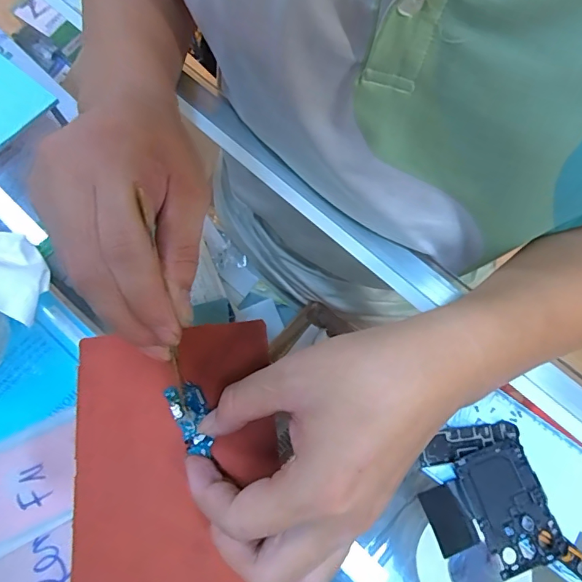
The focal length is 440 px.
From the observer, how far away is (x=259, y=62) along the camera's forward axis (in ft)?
0.84

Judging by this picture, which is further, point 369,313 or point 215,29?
point 369,313

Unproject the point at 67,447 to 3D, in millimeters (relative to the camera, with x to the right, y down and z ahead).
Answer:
(-185, 129, 362)

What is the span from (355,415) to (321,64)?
18.2 cm

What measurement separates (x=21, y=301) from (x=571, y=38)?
336 mm

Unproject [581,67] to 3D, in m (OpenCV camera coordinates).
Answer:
(0.116, -0.089, 0.174)

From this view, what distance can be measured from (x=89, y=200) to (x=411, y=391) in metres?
0.17

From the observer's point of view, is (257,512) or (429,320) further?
(429,320)

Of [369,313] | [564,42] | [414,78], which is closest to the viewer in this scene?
[564,42]

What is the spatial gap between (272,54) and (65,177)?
130 mm

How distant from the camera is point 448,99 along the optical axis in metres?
0.22

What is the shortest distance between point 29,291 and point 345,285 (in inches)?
12.63

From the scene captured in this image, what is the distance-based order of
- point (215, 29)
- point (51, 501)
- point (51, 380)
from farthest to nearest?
point (51, 380)
point (51, 501)
point (215, 29)

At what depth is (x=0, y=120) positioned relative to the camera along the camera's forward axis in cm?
35.3

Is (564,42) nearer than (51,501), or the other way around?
(564,42)

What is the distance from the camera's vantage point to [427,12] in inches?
7.42

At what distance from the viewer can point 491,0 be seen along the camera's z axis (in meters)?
0.17

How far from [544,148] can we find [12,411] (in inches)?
17.06

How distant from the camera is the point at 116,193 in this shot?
186 millimetres

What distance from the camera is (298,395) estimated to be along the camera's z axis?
0.684ft

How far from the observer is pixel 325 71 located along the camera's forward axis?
0.24 meters

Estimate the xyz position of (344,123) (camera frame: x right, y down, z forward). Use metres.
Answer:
(0.032, -0.100, 0.261)

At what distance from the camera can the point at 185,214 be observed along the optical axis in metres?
0.22
